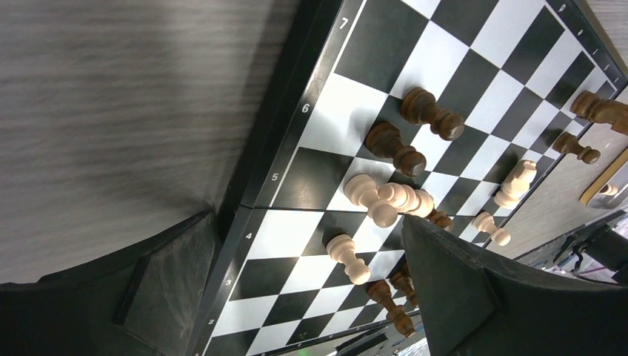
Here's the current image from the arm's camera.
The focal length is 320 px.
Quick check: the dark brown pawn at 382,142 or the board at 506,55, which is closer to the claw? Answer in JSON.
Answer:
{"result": "dark brown pawn"}
